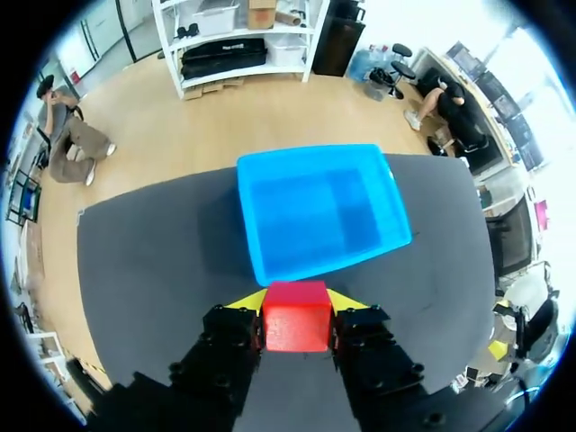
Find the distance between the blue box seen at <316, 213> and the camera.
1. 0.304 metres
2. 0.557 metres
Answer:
1
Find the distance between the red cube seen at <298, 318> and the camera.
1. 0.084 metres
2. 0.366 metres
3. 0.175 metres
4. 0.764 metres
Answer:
1
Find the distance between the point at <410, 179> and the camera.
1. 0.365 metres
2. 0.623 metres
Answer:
1
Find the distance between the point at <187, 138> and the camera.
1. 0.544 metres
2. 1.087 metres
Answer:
2
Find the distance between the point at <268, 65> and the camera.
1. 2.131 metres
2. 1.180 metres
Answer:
2
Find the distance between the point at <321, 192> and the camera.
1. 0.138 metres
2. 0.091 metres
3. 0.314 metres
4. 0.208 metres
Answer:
3
